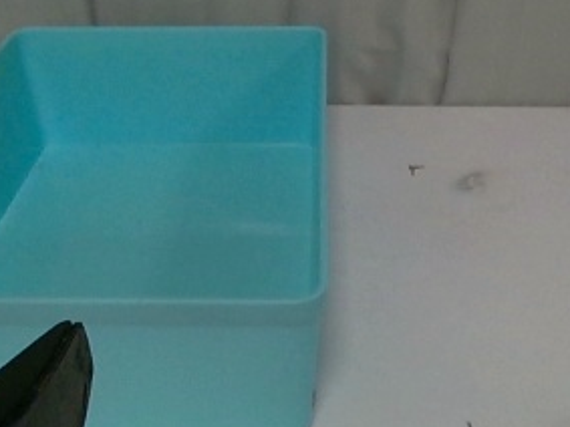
> Tell me the distance between the spot at pixel (x=540, y=19) and the spot at pixel (x=97, y=186). I need it in inches. Just the number.
14.2
> Compute the depth of the spot at pixel (x=482, y=105) in camera coordinates. I need it in inches. Just the number.
27.6
> Where along the depth axis is the spot at pixel (x=293, y=109), counting from the camera (inches)? Just the number.
23.8
> What's the front-to-back distance from the spot at pixel (x=438, y=409) to the spot at pixel (x=97, y=186), relative to the camera (inches)? Just the number.
6.8
> Guess how far the spot at pixel (x=512, y=246) is from the lens. I need it in inches. Just the number.
21.1
> how about the spot at pixel (x=540, y=19), is it farther than 19 inches from the camera
Write 1 for yes and 0 for no.
1
> Could you work out the distance between the spot at pixel (x=53, y=170) and the spot at pixel (x=293, y=109) (inches)? Just the number.
7.3
